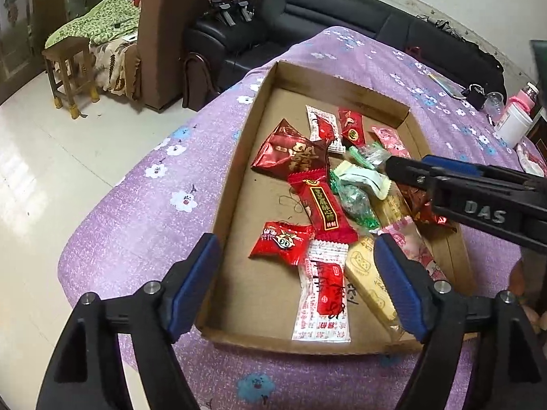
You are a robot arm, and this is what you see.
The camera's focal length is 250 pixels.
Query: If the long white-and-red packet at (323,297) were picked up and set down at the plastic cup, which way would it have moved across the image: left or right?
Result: Right.
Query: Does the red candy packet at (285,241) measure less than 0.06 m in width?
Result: Yes.
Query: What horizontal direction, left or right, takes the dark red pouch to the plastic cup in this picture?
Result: Right.
